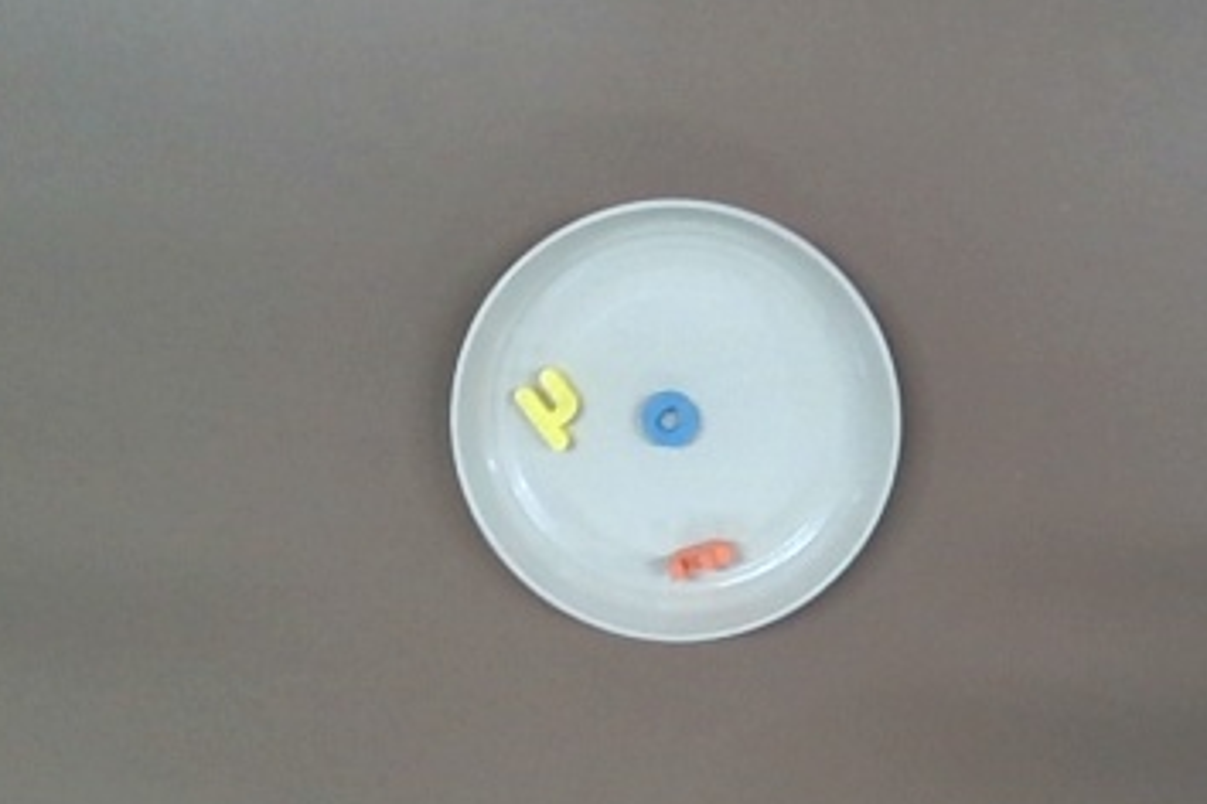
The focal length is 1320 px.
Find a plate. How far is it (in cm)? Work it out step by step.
Position in the image: (676, 390)
Opposite edges: (451, 422), (898, 422)
Size in the image = 898 - 451 = 447 px
True size: about 19.9 cm
Depth = focal length * true size / size in the image = 1320 * 19.9 / 447 = 58.8 cm
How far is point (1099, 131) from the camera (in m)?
0.581
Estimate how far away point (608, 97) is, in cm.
57.8
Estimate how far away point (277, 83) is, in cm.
57.7
